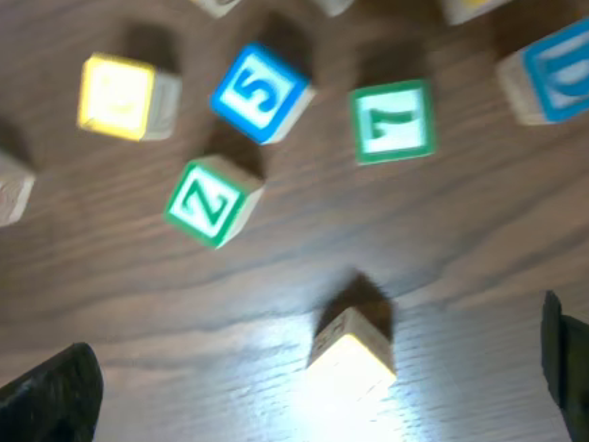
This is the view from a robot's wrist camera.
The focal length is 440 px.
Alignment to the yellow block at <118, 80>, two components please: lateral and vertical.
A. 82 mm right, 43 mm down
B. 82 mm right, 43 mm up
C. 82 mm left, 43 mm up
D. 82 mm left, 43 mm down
C.
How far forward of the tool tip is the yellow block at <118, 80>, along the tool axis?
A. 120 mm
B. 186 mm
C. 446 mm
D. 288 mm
A.
